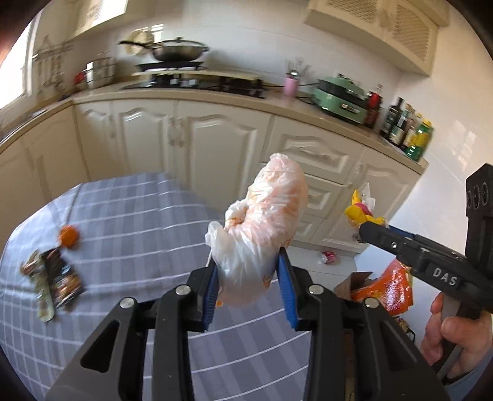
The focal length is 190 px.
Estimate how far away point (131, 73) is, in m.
1.010
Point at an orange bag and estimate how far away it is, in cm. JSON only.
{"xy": [391, 287], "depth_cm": 66.0}
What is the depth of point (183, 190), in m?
0.320
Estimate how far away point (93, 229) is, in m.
0.219
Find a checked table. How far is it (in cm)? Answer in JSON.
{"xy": [129, 222], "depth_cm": 24.5}
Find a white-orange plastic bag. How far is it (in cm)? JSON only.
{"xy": [262, 234], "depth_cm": 10.7}
